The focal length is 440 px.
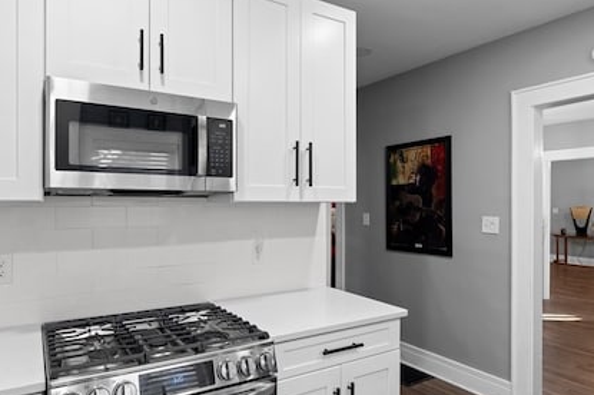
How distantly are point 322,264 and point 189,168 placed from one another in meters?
1.21

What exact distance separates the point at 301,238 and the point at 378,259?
6.05 feet

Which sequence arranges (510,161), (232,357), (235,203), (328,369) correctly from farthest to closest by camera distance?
(510,161) → (235,203) → (328,369) → (232,357)

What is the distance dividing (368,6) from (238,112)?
1284 millimetres

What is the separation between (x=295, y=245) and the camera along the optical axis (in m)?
2.60

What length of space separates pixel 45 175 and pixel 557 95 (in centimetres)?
302

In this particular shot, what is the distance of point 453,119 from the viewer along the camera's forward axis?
11.9 ft

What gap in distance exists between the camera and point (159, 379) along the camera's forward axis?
4.65 feet

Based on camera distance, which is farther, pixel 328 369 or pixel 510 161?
pixel 510 161

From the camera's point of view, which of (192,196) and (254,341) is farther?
(192,196)

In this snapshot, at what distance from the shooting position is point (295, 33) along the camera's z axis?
7.20 feet

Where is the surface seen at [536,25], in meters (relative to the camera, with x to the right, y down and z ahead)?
(1.58, -1.15, 3.06)

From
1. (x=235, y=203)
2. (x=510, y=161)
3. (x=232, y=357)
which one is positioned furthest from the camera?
(x=510, y=161)

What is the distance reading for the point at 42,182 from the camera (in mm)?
1529

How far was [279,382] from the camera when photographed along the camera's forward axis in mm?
1773

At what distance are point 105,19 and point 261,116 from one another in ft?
2.56

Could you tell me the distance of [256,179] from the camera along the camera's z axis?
6.77 ft

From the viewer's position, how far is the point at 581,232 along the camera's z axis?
33.4 feet

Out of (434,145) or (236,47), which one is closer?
(236,47)

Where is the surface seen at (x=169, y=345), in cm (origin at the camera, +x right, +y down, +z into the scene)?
(-47, 55, 157)

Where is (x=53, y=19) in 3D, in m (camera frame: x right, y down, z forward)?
(-0.91, -0.66, 1.56)

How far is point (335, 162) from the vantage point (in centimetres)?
236

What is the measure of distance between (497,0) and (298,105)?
1452 millimetres
